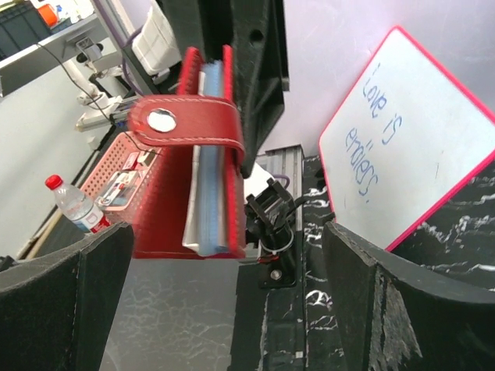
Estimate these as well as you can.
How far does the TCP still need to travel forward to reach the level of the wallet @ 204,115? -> 2.6 cm.
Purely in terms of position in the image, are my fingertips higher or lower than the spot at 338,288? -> Higher.
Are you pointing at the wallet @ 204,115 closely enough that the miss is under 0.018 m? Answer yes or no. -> No.
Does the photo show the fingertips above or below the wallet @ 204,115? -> Below.
